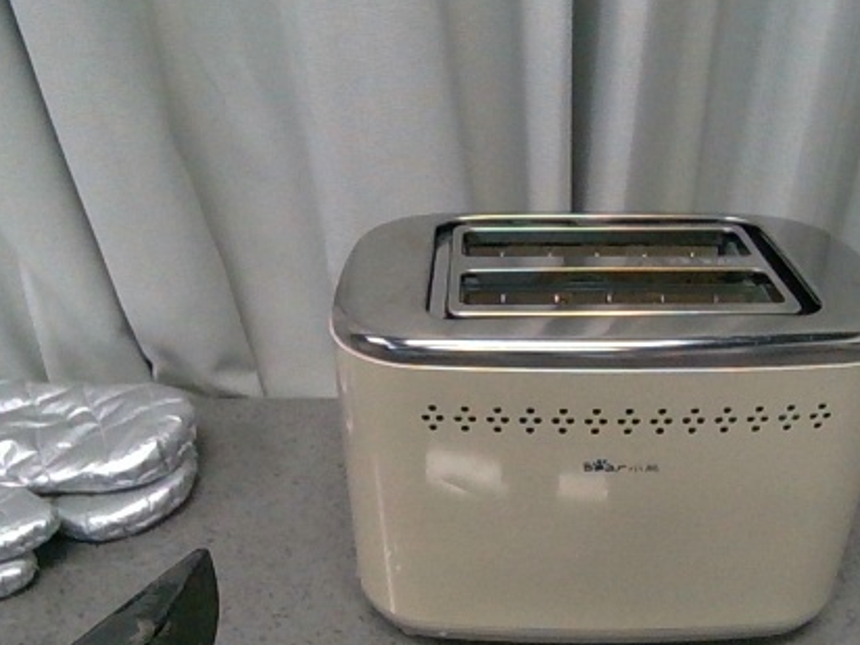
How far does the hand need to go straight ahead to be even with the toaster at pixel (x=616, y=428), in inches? 8.2
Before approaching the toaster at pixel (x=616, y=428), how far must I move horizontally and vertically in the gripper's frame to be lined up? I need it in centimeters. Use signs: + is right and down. (4.8, 11.4)
